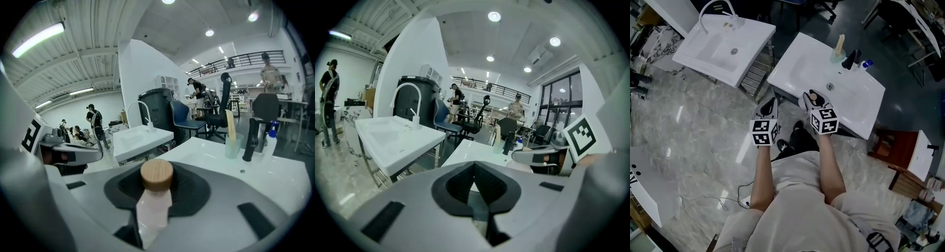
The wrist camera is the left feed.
<question>Tell me if the surface at (145, 147) is farther away than the surface at (91, 101).</question>
<answer>No.</answer>
<question>Depth of the surface at (182, 160) from the viewer?</question>
<answer>Approx. 31.8 cm.</answer>
<question>distance camera the surface at (150, 95)</question>
<answer>Approx. 115.7 cm.</answer>
